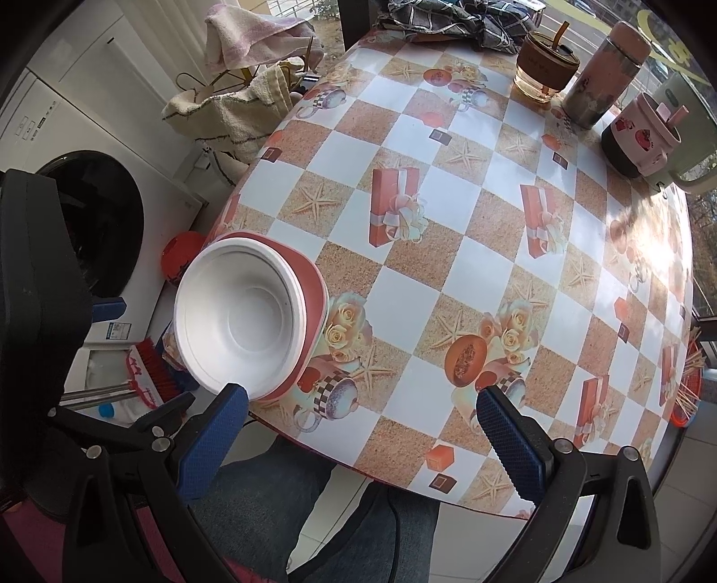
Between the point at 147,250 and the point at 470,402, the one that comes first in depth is the point at 470,402.
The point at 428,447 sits 22.7 cm from the camera.
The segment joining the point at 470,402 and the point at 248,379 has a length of 19.9 cm.
